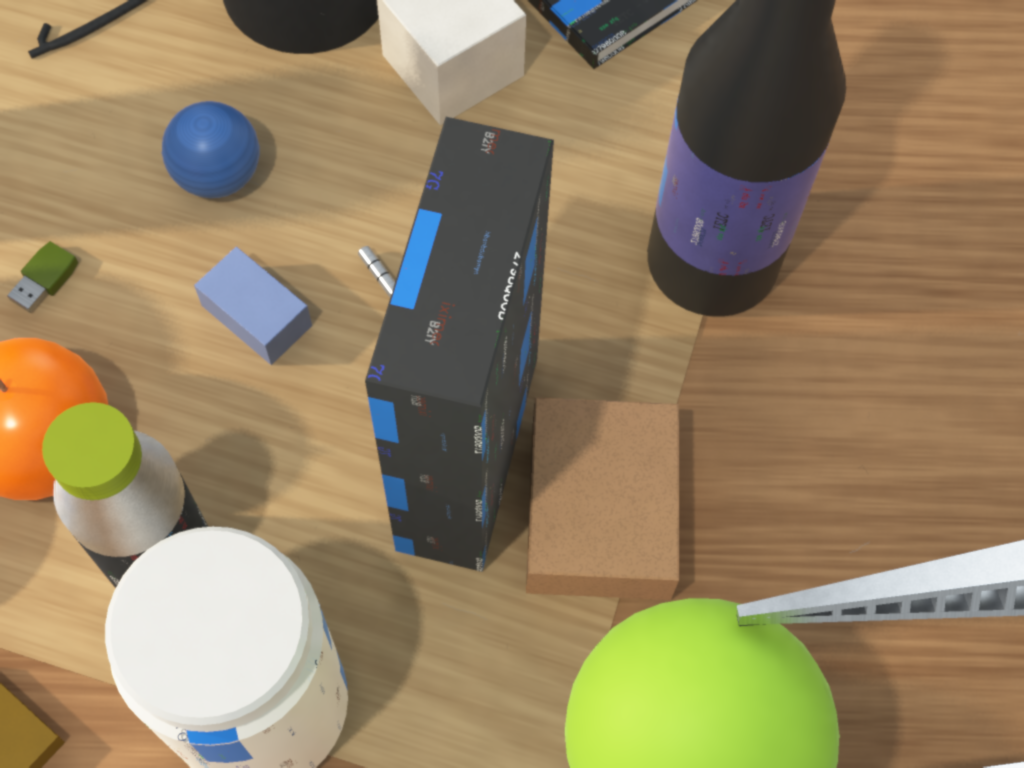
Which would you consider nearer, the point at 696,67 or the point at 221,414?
the point at 696,67

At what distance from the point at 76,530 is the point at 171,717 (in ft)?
0.289

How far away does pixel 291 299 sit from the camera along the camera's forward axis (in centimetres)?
65.8

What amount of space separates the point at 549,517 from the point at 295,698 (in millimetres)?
147

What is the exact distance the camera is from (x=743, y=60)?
0.532 metres

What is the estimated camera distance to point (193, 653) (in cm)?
48.8

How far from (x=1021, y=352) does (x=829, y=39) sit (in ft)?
0.701

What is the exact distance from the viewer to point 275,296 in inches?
25.91

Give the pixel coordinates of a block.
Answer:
(253, 305)

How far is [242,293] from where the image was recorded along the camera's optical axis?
658mm

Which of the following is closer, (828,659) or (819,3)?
(819,3)

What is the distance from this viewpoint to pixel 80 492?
1.663 feet

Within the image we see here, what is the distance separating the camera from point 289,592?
0.497m

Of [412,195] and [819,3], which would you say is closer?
[819,3]

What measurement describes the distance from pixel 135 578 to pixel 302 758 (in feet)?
0.365

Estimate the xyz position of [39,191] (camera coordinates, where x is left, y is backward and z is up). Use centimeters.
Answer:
(21.5, -70.0, 8.8)

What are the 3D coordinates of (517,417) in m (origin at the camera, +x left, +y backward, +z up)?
(-0.002, -0.631, -0.014)

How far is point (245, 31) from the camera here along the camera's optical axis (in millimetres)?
732

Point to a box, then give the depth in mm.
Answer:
(604,499), 614 mm
